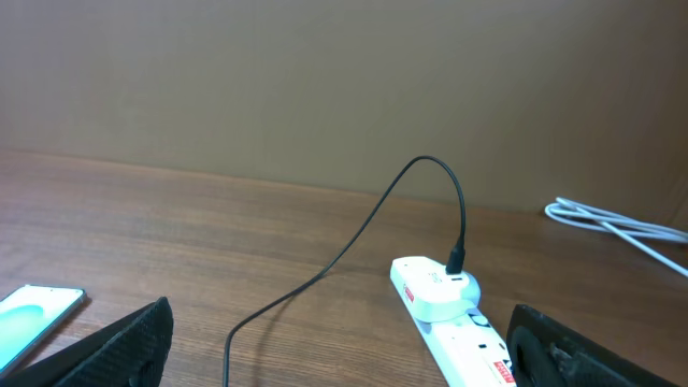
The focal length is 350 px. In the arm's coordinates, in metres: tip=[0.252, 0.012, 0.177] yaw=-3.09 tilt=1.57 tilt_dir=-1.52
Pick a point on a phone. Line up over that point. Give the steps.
Phone: pixel (37, 306)
Spot straight below the gripper: below the image
Gap right in the image: about -0.271 m
Gap up in the image: about 0.176 m
Image right, in the arm's axes = (cos(yaw), sin(yaw)) = (cos(-3.09), sin(-3.09)) = (-0.999, -0.052)
Image up, in the arm's axes = (-sin(yaw), cos(yaw)) = (0.052, -0.999)
Move = gap right * image right + gap up * image up = -0.271 * (-0.999, -0.052) + 0.176 * (0.052, -0.999) = (0.280, -0.162) m
New position = tip + move = (0.252, 0.012) + (0.280, -0.162) = (0.532, -0.150) m
Distance to move = sqrt(0.280^2 + (-0.162)^2) = 0.323 m
Lined up before moving (within 0.02 m)? 0.323 >= 0.02, so no
